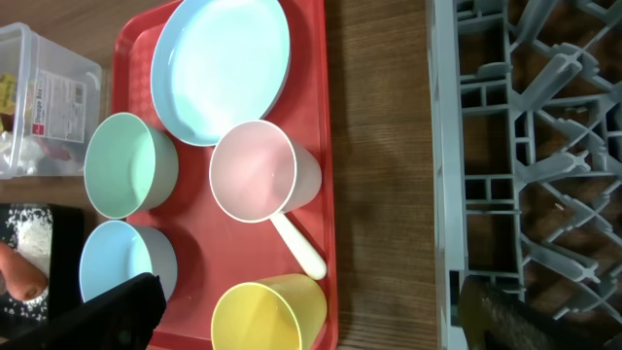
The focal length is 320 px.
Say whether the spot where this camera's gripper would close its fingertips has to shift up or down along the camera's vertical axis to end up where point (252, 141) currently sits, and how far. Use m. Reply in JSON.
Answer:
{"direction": "up", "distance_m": 0.062}

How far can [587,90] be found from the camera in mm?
224

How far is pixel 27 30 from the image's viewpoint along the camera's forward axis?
359 mm

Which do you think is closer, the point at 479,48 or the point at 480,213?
the point at 480,213

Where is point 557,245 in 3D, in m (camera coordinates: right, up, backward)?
(0.181, -0.052, -0.227)

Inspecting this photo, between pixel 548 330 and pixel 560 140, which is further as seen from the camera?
pixel 560 140

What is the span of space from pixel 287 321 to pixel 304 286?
0.06m

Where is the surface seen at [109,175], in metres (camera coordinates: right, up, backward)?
(-0.245, -0.002, -0.386)

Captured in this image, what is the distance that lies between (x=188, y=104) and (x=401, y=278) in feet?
0.98

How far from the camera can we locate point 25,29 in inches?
14.07

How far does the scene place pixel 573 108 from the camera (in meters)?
0.23

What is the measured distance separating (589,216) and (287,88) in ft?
0.87

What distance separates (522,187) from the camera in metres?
0.22

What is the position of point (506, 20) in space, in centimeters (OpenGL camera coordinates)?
(14.8, 11.4, -23.2)

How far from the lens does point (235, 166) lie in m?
0.27

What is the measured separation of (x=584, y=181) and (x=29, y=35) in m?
0.56

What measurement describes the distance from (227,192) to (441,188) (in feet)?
0.56

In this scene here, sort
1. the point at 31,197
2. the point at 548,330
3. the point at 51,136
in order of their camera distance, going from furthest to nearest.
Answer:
the point at 31,197 > the point at 51,136 > the point at 548,330

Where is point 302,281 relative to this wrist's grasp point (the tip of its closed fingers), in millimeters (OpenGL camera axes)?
(-4, -57, -176)

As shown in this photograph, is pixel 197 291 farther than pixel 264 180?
Yes

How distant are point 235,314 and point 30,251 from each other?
1.395 feet

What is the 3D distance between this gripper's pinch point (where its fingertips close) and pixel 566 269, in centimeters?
16.1

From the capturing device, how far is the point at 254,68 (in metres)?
0.34

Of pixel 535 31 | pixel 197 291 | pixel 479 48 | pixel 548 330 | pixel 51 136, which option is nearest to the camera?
pixel 548 330

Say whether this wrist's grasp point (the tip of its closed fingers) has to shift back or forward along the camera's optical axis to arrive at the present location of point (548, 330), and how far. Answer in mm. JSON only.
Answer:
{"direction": "back", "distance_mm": 33}

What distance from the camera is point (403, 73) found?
0.919 feet

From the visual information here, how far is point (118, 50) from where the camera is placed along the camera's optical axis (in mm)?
417
